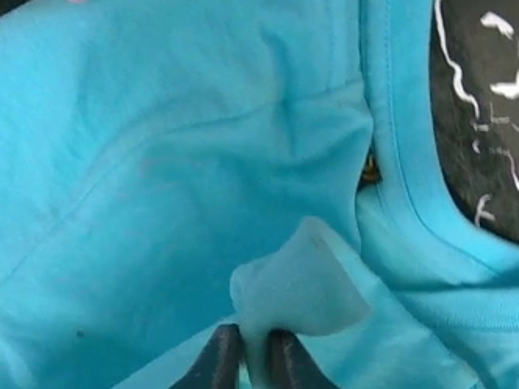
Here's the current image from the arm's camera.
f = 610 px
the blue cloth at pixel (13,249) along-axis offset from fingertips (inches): 2.9
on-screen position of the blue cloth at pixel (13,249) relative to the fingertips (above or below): above
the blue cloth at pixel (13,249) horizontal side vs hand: left
